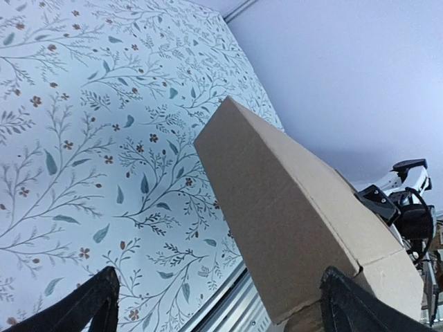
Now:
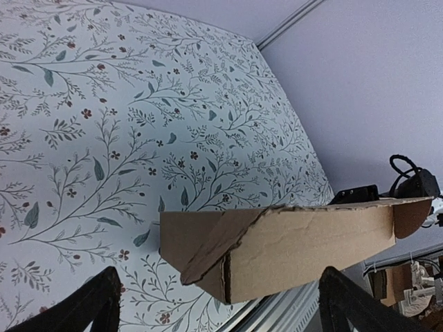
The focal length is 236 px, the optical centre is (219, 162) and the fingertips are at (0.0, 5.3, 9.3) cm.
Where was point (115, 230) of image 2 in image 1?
[73, 228]
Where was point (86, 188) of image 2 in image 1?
[38, 185]
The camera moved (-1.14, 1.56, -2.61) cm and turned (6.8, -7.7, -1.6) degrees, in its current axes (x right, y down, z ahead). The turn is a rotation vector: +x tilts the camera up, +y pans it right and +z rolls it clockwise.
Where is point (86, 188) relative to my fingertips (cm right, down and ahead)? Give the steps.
Match in image 1: (38, 185)
Lens distortion: large, but it has little effect on this depth
With the camera's turn undone = (38, 185) rotated by (-6.8, 7.7, 1.6) degrees = (81, 206)
Parallax in y = 206 - 188 = 18 px
Pixels from centre = 206 - 162 = 44 px
Depth = (focal length * move down - pixels from centre * move ahead) / parallax = (236 * 1.56 - 44 * (-2.61)) / 18 = (368.16 - (-114.84)) / 18 = 483 / 18 = 26.8 cm
Right of the camera: about -17.0 cm
Down from the camera: about 3.3 cm
From the fingertips = (right, down, depth) - fingertips = (-17.0, 3.3, 26.8) - (0.0, 5.3, 9.3) = (-17.0, -2.0, 17.5) cm
Would closing now pinch that exact spot? no
